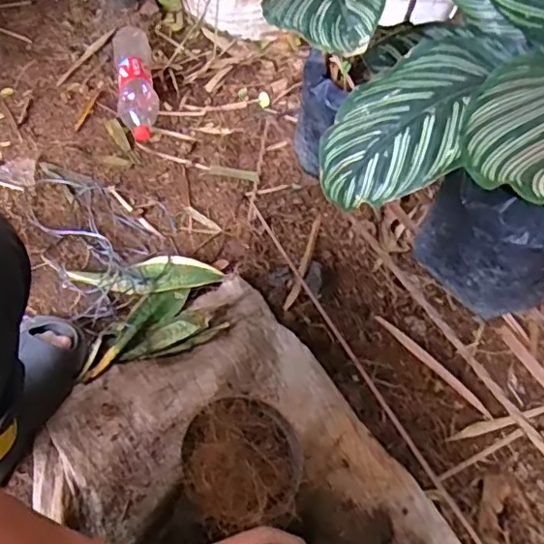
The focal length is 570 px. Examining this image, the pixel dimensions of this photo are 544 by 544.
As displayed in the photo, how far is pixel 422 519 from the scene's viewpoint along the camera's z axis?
82.6 centimetres

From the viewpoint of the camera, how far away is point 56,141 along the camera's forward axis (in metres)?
1.15

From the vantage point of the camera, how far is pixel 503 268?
2.067ft

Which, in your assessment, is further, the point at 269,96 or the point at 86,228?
the point at 269,96

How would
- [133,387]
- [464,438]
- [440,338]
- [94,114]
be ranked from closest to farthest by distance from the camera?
[133,387] → [464,438] → [440,338] → [94,114]

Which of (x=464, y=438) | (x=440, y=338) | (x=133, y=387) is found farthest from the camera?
(x=440, y=338)

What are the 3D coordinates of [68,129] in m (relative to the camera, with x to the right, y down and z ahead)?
(-0.449, -0.314, 1.177)

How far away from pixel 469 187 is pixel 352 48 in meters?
0.19

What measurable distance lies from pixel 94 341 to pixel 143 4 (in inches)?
39.30

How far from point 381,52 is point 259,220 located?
1.665 feet

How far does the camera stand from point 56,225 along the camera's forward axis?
101.1cm

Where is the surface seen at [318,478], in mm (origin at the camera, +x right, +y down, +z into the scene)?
(56, 272, 806)

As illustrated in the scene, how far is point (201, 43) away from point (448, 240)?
3.216 feet

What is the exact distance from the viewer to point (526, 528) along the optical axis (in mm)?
861

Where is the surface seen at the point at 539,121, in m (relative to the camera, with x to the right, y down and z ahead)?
(0.182, -0.106, 0.417)

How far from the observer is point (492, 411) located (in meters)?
0.97

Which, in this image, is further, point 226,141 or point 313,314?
point 226,141

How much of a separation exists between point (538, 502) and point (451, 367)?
0.21m

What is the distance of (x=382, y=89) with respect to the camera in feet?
1.68

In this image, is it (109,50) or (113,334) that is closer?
(113,334)

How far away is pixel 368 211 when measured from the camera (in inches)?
45.05

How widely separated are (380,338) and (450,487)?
0.24 m

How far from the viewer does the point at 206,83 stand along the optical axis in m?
1.33
